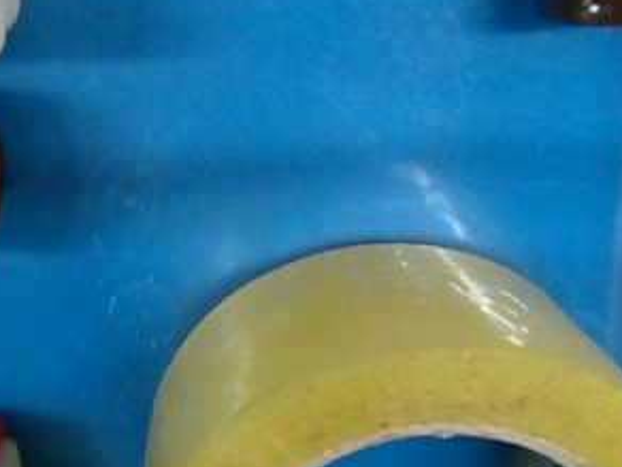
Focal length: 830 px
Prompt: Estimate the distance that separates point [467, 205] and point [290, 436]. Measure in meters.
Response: Around 0.075 m

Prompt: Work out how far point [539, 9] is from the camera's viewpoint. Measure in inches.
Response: Around 6.3 in

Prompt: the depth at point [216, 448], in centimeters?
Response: Around 12.8 cm

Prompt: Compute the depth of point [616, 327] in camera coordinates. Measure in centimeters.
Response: Around 19.7 cm

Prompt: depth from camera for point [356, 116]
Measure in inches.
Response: Around 6.8 in

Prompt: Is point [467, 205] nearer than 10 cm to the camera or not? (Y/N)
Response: N

